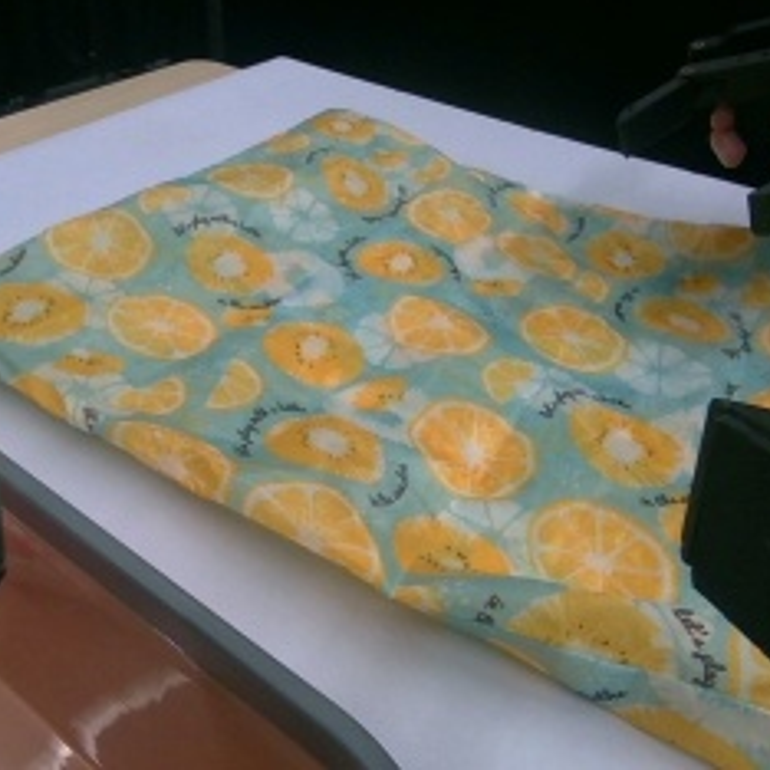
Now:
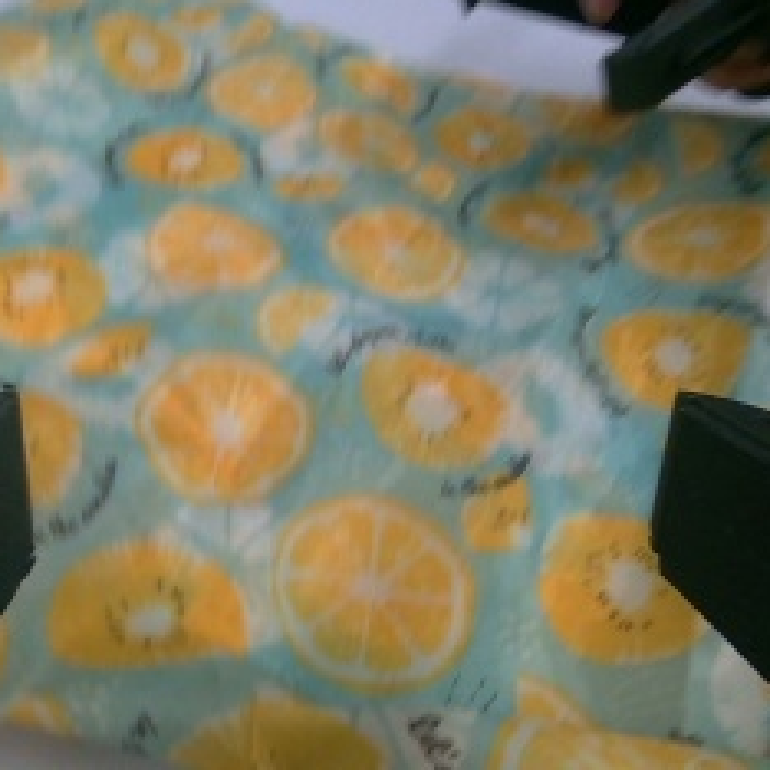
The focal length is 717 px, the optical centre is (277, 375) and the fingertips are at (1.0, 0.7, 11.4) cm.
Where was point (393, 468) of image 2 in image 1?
[602, 484]
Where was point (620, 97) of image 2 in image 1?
[763, 225]
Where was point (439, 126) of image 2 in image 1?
[589, 245]
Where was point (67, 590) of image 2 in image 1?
[398, 537]
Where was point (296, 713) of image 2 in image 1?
[594, 599]
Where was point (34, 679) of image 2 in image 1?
[401, 579]
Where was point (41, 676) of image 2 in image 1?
[404, 578]
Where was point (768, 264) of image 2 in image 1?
out of view
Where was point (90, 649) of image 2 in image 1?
[428, 570]
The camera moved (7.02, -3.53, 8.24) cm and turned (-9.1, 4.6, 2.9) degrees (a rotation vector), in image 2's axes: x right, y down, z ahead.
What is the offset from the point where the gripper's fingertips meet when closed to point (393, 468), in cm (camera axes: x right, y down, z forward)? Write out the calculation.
Match in image 1: (602, 484)
Lens distortion: small
Without the rotation = (602, 484) rotated by (9.1, -4.6, -2.9) degrees = (534, 353)
Parallax in x = 534 - 393 = 141 px
Pixels from centre = 534 - 277 = 257 px
Depth = (focal length * move right - pixels from centre * move ahead) / parallax = (717 * 7.02 - 257 * 8.24) / 141 = (5033.34 - 2117.68) / 141 = 2915.66 / 141 = 20.7 cm
Right of the camera = (x - centre x) * depth / focal length = (393 - 277) * 20.7 / 717 = 3.3 cm
Down from the camera = (y - centre y) * depth / focal length = (468 - 375) * 20.7 / 717 = 2.7 cm
Offset = (right, down, depth) - fingertips = (3.3, 2.7, 20.7) - (1.0, 0.7, 11.4) = (2.3, 2.0, 9.3) cm
Is that point where the fingertips would close? no
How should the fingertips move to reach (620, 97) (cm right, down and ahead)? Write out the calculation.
Match in image 1: (763, 225)
Lens distortion: small
Without the rotation = (763, 225) rotated by (9.1, -4.6, -2.9) degrees = (693, 88)
Parallax in x = 693 - 620 = 73 px
Pixels from centre = 693 - 277 = 416 px
Depth = (focal length * move right - pixels from centre * move ahead) / parallax = (717 * 7.02 - 416 * 8.24) / 73 = (5033.34 - 3427.84) / 73 = 1605.5 / 73 = 22.0 cm
Right of the camera ~ 10.6 cm
Down from the camera ~ -8.6 cm
Offset = (right, down, depth) - fingertips = (10.6, -8.6, 22.0) - (1.0, 0.7, 11.4) = (9.6, -9.3, 10.6) cm
Is that point where the fingertips would close? no
